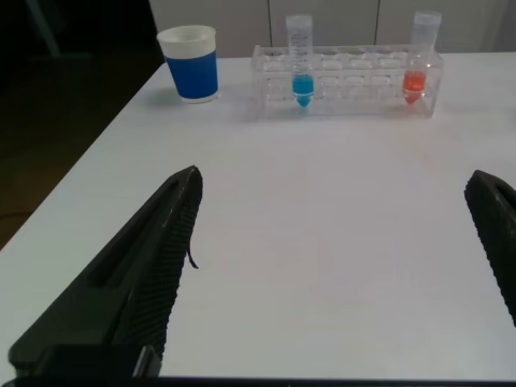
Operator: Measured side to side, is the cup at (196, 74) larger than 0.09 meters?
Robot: No
